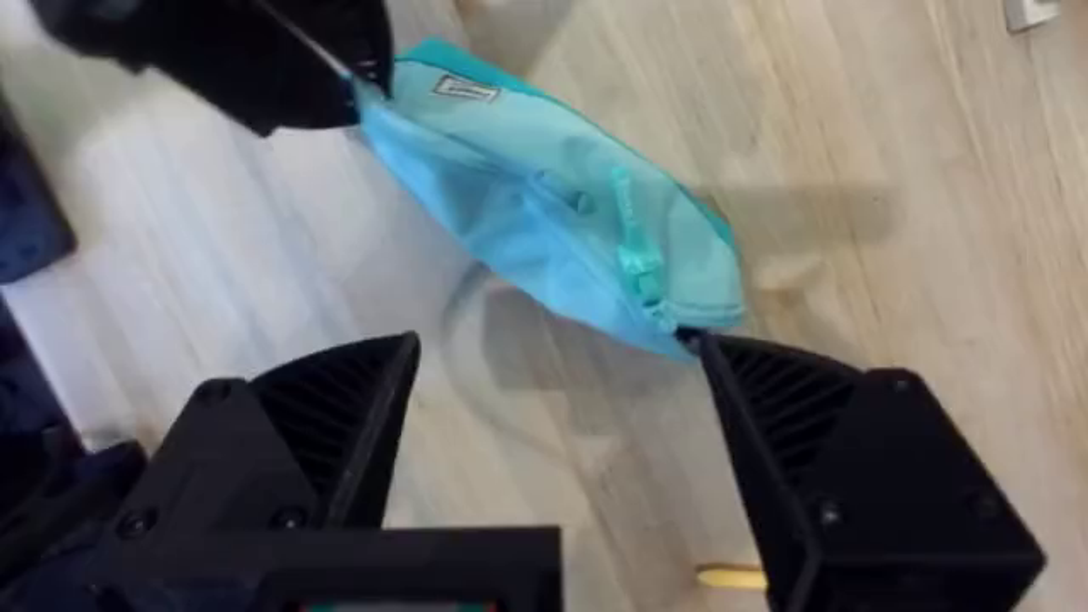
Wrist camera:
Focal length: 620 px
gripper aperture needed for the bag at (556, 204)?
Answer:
Looks like 9.0 cm.
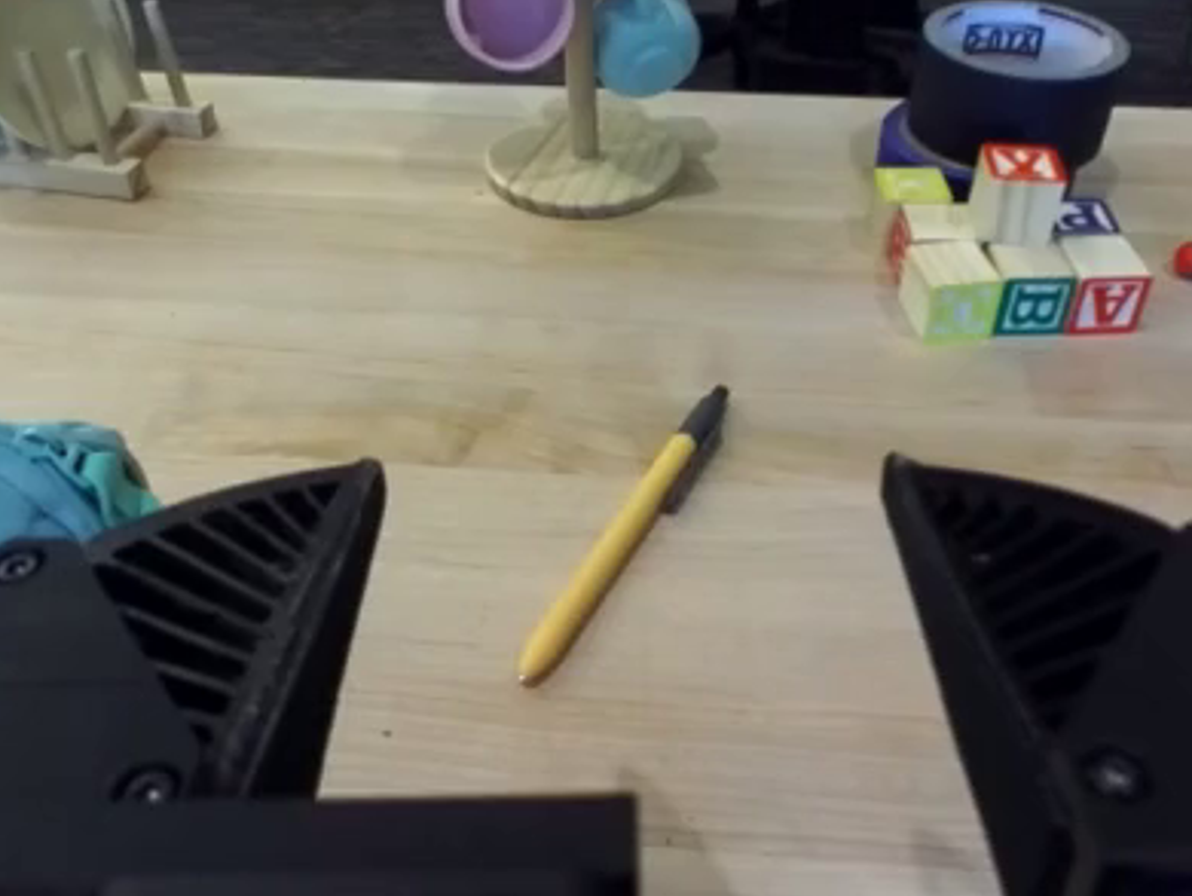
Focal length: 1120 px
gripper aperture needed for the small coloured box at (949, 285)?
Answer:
Looks like 4.0 cm.
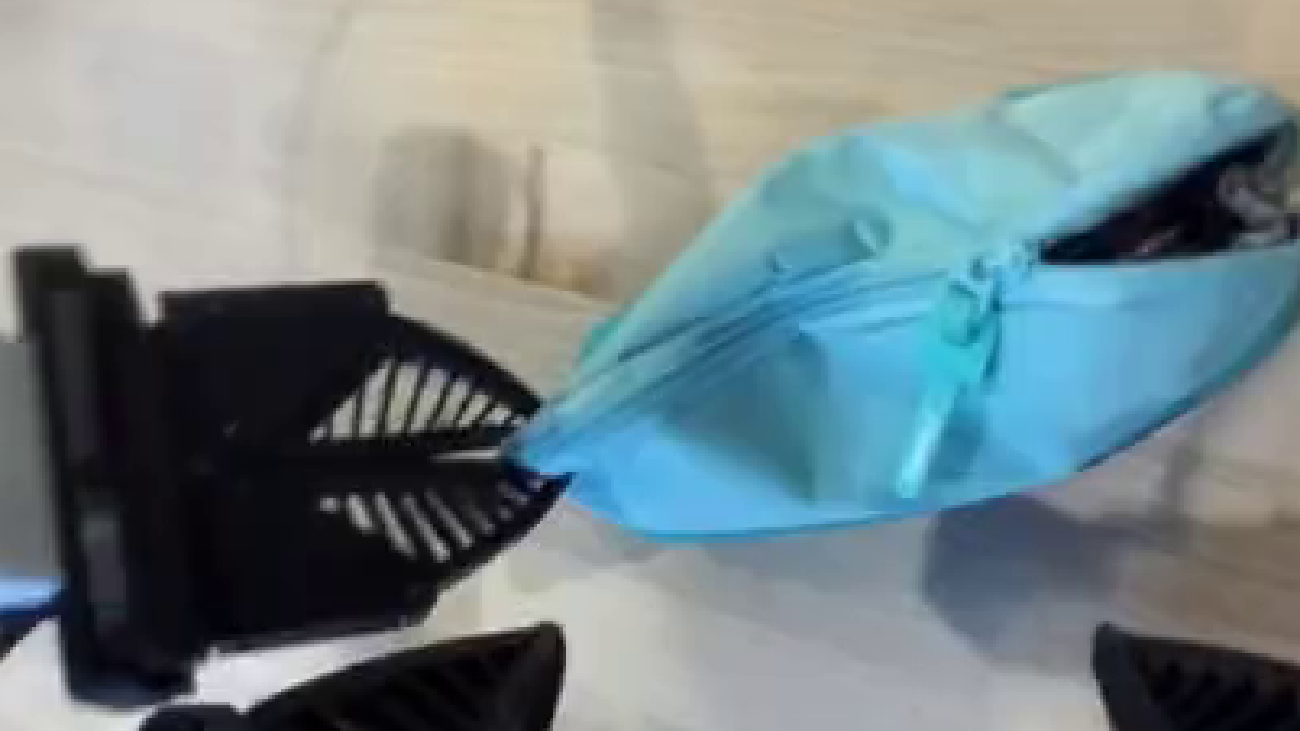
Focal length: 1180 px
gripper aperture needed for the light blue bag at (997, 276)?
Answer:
Looks like 9.8 cm.
